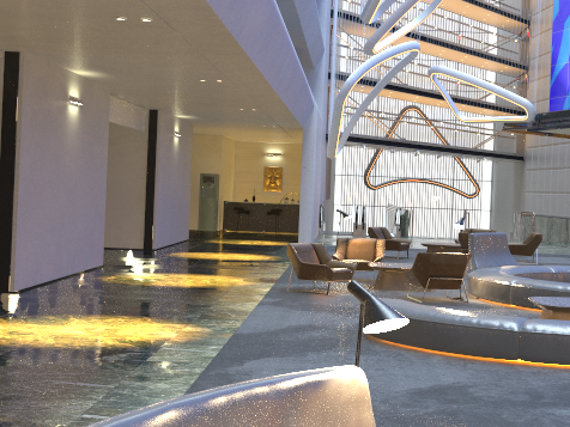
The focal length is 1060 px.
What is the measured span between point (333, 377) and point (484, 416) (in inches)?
169

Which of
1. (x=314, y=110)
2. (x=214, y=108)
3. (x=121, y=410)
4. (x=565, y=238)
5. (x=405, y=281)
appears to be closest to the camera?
(x=121, y=410)

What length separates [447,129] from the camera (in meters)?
51.9

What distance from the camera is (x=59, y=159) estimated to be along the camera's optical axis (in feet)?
57.3

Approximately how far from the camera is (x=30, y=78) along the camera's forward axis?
1575cm

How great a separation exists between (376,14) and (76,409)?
858 inches

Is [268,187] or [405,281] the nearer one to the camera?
[405,281]

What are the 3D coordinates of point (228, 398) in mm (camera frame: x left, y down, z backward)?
(178, 590, -3425)

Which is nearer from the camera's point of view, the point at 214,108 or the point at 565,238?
the point at 214,108

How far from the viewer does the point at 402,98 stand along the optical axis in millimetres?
51561

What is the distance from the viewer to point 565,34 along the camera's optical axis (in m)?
39.3

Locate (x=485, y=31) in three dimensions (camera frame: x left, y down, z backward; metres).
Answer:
(-10.49, -9.53, -54.69)

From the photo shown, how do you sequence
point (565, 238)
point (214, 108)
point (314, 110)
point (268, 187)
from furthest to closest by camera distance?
point (565, 238) > point (268, 187) > point (314, 110) > point (214, 108)

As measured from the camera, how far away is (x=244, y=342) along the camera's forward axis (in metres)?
11.3

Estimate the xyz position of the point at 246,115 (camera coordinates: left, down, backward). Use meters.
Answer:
(0.98, -2.50, -27.12)

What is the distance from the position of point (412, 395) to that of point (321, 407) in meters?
4.96

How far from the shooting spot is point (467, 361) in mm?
10385

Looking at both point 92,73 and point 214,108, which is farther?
point 214,108

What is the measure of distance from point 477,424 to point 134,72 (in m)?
11.5

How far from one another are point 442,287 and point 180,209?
14.9 meters

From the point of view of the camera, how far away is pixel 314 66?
37.7 m

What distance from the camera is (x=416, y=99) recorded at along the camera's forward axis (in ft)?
170

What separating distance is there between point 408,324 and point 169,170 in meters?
17.5
